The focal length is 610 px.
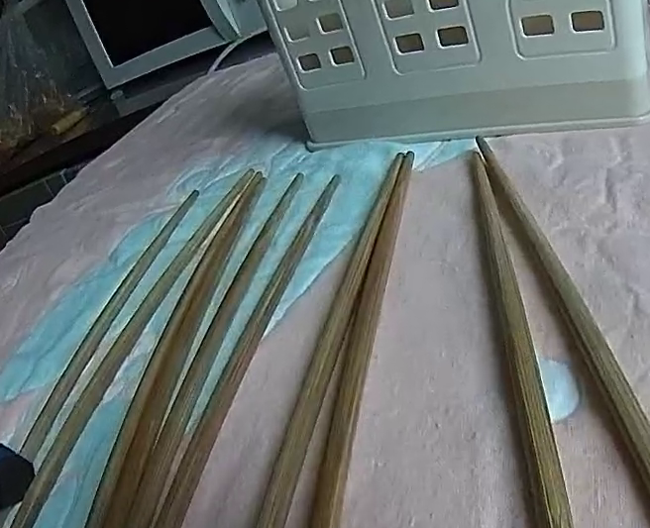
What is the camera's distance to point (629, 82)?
0.247 m

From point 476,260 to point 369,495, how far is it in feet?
0.314

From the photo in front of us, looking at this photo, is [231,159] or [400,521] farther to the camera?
[231,159]

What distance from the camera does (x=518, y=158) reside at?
25.6 centimetres

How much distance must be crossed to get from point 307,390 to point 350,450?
0.088ft

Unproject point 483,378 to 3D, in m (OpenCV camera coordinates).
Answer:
(0.044, 0.032, 0.163)

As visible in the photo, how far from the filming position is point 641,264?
17.5 cm

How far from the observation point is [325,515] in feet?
0.473

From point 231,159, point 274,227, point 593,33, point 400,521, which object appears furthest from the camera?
point 231,159

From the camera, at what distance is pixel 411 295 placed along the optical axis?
0.679 feet

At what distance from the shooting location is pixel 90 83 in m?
1.207

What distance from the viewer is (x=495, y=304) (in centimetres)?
18.6

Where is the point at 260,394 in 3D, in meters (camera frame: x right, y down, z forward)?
(-0.022, 0.042, 0.199)

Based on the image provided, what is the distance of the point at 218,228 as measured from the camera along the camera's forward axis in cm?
30.8

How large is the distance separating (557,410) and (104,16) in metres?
1.091

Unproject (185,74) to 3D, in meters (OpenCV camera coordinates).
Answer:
(-0.225, -0.297, 0.901)

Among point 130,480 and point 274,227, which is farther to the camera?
point 274,227

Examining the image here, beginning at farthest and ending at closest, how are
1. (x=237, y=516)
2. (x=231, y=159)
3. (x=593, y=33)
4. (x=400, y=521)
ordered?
(x=231, y=159) → (x=593, y=33) → (x=237, y=516) → (x=400, y=521)

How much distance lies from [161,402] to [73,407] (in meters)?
0.058

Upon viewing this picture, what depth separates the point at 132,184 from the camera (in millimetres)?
455

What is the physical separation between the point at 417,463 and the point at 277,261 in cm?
13.2

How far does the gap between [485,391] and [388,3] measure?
19.6 cm

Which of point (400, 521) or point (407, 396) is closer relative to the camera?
point (400, 521)
